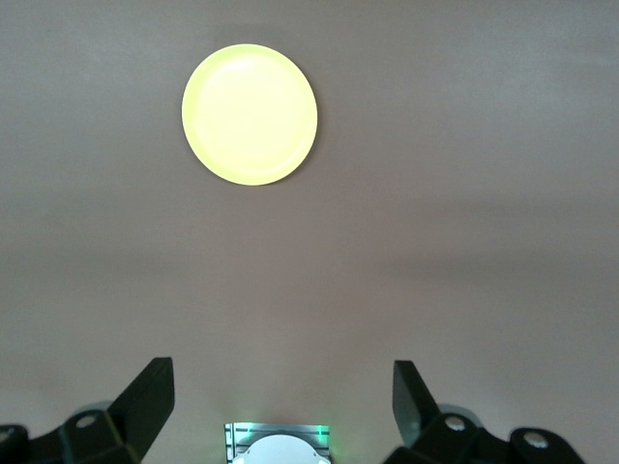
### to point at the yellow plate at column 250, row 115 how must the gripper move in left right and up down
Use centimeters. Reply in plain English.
Roughly 7.2 cm to the left and 18.2 cm up.

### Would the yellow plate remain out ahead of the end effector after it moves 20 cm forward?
yes

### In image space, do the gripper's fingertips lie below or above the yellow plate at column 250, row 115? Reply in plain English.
In the frame, the gripper's fingertips are below the yellow plate at column 250, row 115.

